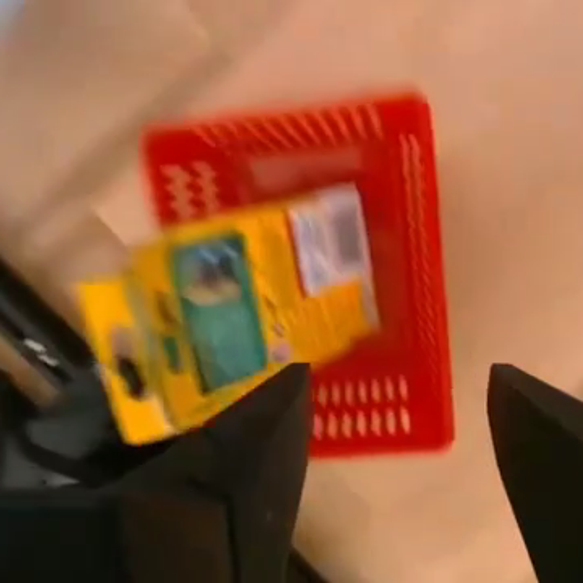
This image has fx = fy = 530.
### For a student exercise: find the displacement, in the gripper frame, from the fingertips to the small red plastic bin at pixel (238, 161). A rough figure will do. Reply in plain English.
Approximately 2 in to the left, 1 in up and 6 in forward.

